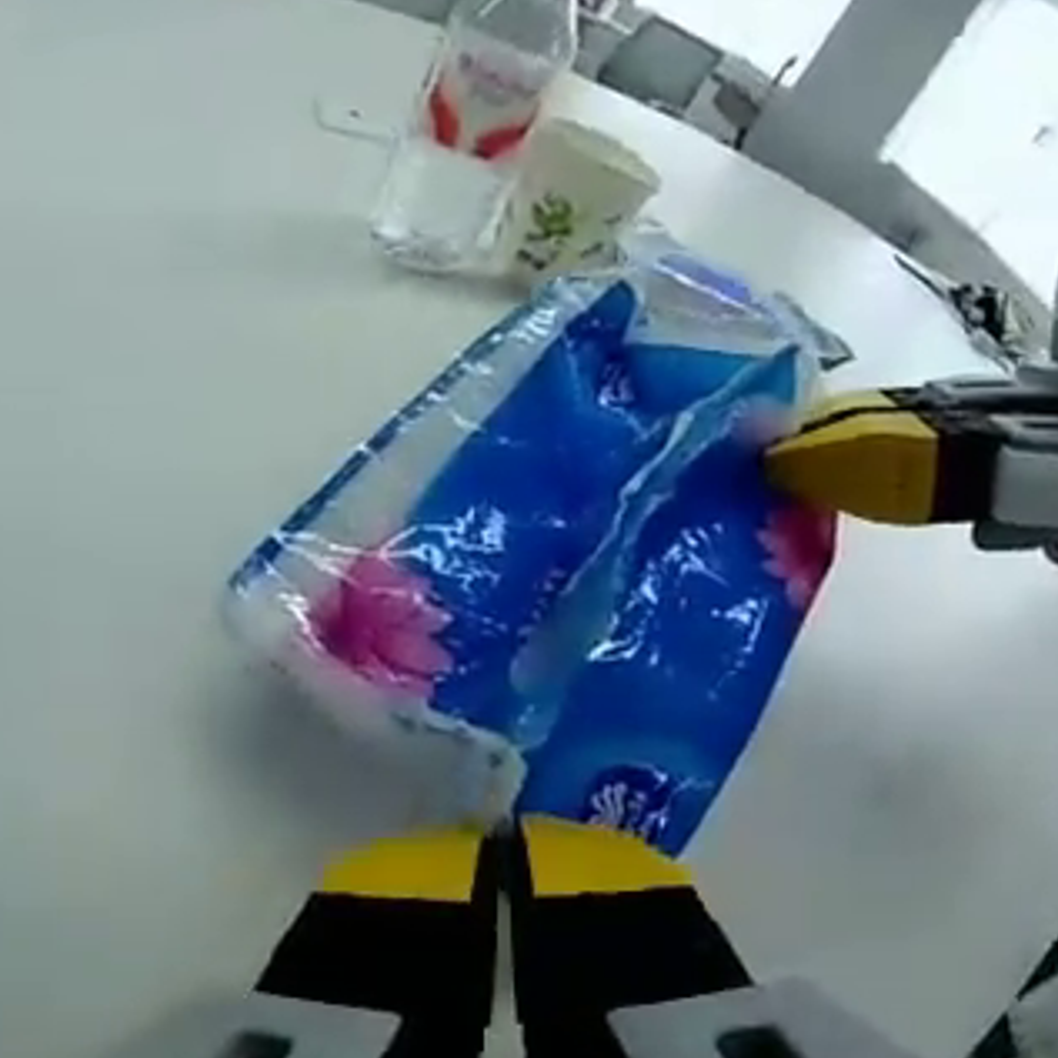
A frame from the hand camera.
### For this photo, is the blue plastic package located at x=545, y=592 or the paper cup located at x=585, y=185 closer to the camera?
the blue plastic package

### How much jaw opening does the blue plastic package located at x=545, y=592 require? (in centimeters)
10.3cm

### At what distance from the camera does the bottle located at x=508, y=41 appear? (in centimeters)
24.2cm

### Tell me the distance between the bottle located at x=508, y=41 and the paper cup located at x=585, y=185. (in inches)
3.3in

